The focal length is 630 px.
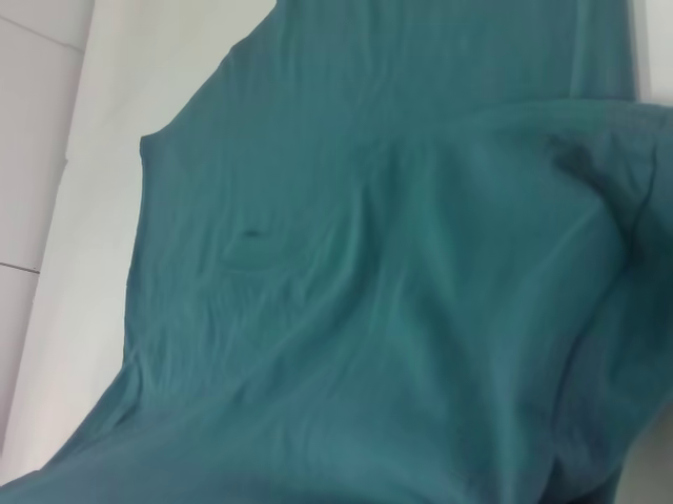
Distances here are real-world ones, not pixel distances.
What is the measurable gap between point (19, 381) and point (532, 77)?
32.35 inches

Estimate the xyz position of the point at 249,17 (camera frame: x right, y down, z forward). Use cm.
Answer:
(-8.2, -20.9, 56.8)

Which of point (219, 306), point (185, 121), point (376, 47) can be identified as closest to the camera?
point (376, 47)

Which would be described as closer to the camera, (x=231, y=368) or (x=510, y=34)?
(x=510, y=34)

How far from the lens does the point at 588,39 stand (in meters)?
0.276

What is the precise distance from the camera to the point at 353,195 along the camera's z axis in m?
0.371

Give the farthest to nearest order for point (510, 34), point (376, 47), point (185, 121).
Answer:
point (185, 121)
point (376, 47)
point (510, 34)

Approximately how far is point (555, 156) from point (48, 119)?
94.9 centimetres

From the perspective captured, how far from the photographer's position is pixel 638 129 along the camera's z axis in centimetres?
24.3

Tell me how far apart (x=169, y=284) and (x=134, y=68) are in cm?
39.4

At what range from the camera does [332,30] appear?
446 millimetres

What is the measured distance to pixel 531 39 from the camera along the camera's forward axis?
0.983 feet

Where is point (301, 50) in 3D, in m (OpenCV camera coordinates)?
(-0.031, -0.151, 0.475)

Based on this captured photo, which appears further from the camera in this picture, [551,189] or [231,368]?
[231,368]

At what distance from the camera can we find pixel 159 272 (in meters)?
0.572

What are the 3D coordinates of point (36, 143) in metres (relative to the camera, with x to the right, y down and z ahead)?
(-0.475, -0.170, 0.996)

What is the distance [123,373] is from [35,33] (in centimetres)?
72.3

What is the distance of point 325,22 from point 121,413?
1.158 ft

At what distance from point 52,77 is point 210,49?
1.769ft

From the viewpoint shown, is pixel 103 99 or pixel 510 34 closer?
pixel 510 34

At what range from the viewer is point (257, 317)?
0.420 m

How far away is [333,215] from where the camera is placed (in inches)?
15.13

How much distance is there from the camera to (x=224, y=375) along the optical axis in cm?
43.2
